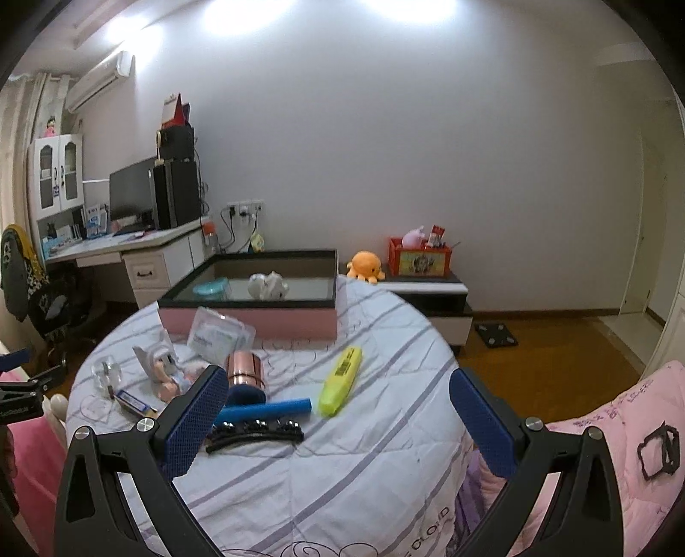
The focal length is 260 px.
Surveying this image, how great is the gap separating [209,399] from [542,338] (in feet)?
6.724

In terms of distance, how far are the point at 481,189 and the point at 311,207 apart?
1.040m

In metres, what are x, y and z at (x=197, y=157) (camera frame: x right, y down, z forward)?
(-0.863, -0.844, 1.308)

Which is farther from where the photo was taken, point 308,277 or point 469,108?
point 469,108

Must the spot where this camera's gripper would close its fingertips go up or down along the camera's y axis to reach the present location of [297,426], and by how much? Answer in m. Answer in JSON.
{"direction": "down", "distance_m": 0.082}

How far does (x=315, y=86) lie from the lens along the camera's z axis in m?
1.142

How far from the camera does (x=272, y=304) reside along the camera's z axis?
13.25 inches

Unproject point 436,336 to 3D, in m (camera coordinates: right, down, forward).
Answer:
(0.140, 0.060, 0.351)

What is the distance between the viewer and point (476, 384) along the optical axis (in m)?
0.086

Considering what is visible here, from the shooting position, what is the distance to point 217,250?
1.473 metres

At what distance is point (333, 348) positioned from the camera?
1.094 ft

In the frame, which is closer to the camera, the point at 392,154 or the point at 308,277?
the point at 308,277

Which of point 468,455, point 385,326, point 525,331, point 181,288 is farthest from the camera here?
point 525,331

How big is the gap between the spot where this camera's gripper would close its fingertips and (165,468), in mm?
94

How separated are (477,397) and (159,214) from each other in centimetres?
153.0

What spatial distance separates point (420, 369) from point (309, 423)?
0.141 metres

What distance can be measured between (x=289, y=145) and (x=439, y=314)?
3.999 ft

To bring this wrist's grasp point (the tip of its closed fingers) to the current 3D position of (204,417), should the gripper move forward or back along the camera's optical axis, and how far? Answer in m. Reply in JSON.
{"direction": "back", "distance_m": 0.050}

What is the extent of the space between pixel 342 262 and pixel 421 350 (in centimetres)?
127.6

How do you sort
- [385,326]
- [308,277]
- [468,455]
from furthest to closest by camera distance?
[308,277], [385,326], [468,455]

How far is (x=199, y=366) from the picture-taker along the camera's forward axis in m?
0.252

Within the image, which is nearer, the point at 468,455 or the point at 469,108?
the point at 468,455

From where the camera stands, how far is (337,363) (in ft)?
0.957

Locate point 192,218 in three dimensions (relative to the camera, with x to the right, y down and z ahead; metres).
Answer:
(-0.835, -0.436, 1.322)

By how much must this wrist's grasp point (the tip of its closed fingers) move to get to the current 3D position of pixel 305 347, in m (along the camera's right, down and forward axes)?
(-0.042, 0.033, 0.208)

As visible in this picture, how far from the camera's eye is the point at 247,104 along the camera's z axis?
1.186 m

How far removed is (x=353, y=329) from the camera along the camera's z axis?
0.371 meters
